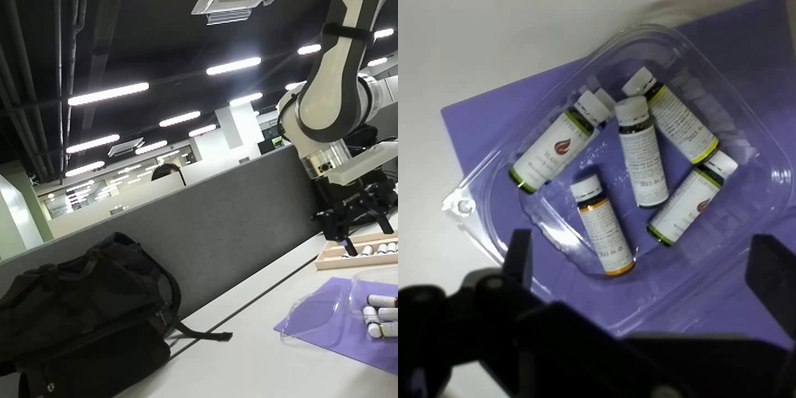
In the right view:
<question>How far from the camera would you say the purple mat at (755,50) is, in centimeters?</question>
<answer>29.9 centimeters</answer>
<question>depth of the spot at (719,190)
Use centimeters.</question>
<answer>30.2 centimeters</answer>
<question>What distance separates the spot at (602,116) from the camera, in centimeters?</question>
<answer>26.7 centimeters</answer>
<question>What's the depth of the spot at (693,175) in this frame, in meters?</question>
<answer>0.299 meters</answer>
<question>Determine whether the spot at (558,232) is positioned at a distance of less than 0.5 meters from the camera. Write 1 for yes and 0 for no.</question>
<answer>1</answer>
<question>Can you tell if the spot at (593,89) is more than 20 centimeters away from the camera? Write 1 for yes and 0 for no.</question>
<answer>1</answer>
